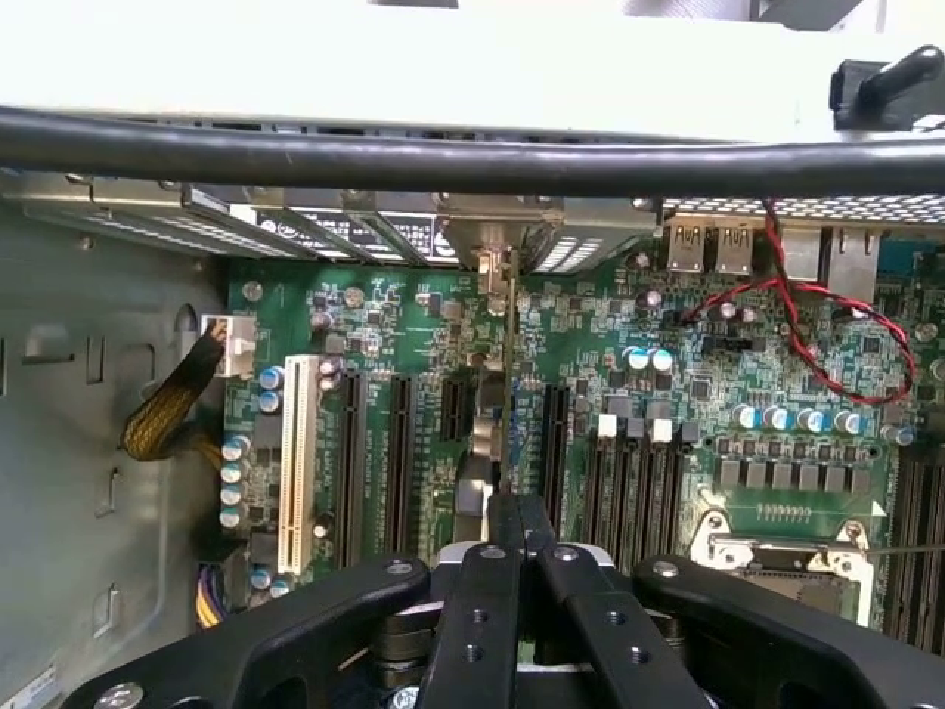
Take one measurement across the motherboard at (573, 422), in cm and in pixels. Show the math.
Physical size ~ 27.4 cm
Endpoints: (226, 409), (916, 436)
Apparent size = sqrt((916 - 226)**2 + (436 - 409)**2) = 691 px
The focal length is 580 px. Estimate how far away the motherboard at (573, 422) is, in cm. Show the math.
Depth = focal length * physical size / apparent size = 580 * 27.4 / 691 = 23.0 cm
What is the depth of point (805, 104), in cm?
8.0
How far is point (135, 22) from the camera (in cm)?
8.0
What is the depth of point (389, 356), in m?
0.236
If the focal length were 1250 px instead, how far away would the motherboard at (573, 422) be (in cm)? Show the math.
Depth = focal length * physical size / apparent size = 1250 * 27.4 / 691 = 49.6 cm
